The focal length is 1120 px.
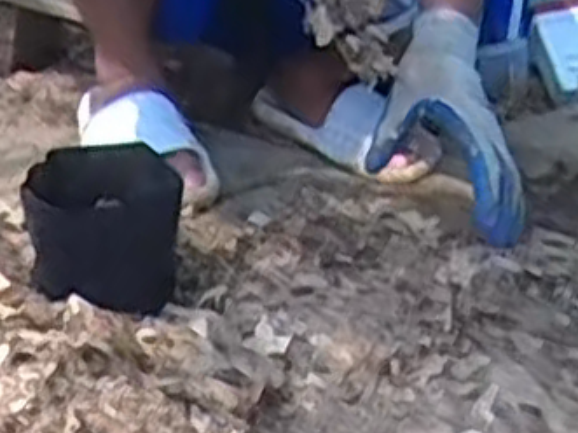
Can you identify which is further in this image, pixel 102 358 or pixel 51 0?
pixel 51 0

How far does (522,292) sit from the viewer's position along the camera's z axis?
45.21 inches

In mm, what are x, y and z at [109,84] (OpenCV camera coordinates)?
(-214, -157, 1346)

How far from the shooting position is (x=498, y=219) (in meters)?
0.869

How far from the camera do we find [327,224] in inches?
48.53

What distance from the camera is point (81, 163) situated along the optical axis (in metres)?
1.042

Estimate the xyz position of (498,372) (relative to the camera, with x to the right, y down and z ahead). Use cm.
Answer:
(17.2, 12.8, 91.1)

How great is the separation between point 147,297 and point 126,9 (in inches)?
15.69

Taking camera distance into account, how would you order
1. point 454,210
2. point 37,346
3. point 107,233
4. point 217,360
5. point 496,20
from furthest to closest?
point 454,210 → point 496,20 → point 107,233 → point 217,360 → point 37,346

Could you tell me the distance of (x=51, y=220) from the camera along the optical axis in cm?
99.2

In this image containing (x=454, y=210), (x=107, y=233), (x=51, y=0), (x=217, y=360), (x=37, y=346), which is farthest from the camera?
(x=51, y=0)

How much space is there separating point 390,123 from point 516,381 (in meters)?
0.236

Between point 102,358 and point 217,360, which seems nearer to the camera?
point 102,358

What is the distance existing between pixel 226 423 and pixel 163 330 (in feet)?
0.328

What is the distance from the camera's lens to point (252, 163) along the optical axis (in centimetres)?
133.2

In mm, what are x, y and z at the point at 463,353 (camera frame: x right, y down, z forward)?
(144, 113, 919)

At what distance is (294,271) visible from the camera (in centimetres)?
114.1

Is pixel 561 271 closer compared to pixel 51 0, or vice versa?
pixel 561 271

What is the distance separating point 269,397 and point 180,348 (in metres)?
0.099

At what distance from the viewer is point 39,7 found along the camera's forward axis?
59.46 inches

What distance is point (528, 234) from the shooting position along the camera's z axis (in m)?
1.251

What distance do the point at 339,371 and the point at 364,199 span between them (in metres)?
0.411

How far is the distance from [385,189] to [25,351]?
70.6cm
